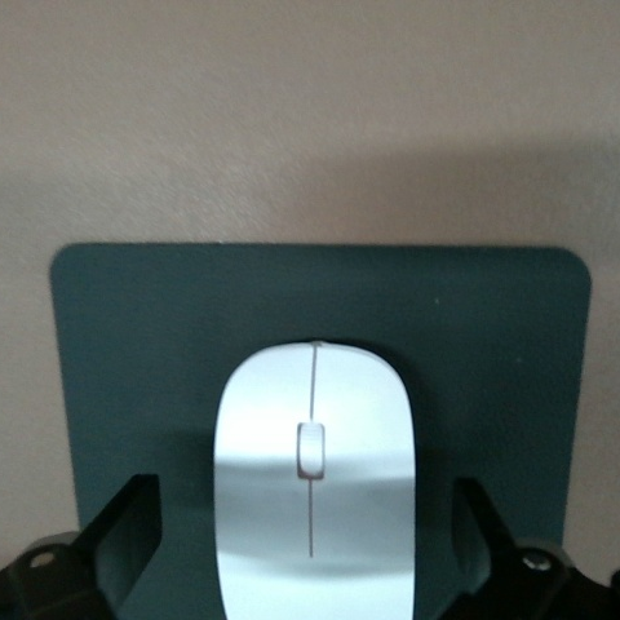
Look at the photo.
Do the fingers need to come up or go down in the wrist cam's view to aim at the mouse located at (314, 461)? Answer: up
